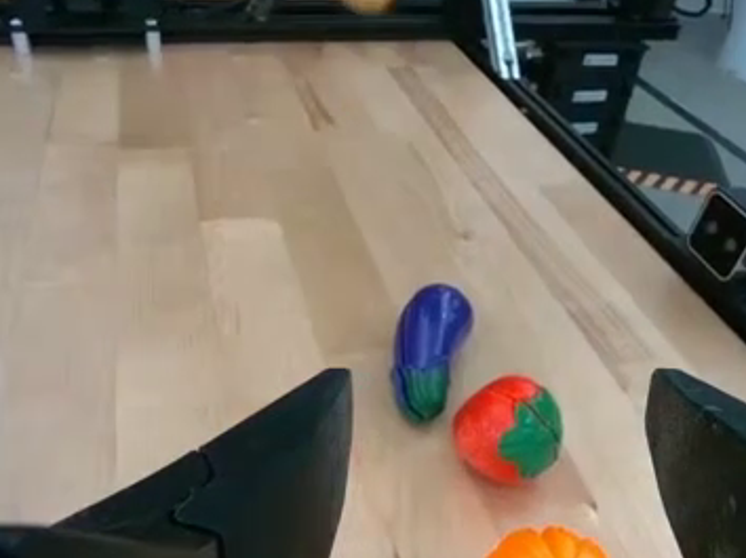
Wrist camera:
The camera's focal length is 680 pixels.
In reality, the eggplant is 1 inch wide.
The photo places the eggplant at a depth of 13 inches.
